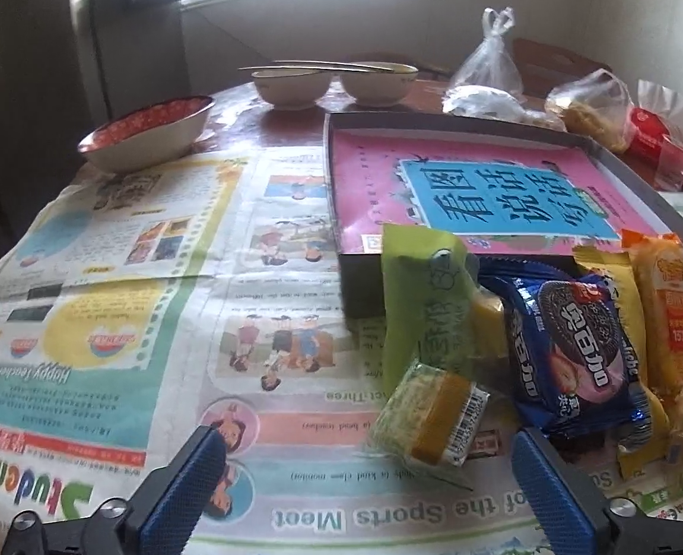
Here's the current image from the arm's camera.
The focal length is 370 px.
Determine whether point x=317, y=103 is positioned at a distance of less than 90 cm from the camera. (yes/no) Yes.
Which sits in front relative to the camera, point x=602, y=512 or the small green packet at x=429, y=416? point x=602, y=512
What's the front-to-back distance from point x=501, y=290 to point x=428, y=214, relative to the camera (cm)? 12.1
How far is point x=407, y=143 from where the picture was taken (cm)? 33.7
nearer the camera? point x=502, y=113 or point x=580, y=214 point x=580, y=214
Between the small green packet at x=429, y=416 and point x=502, y=113, how far is it (cm)? 42.0
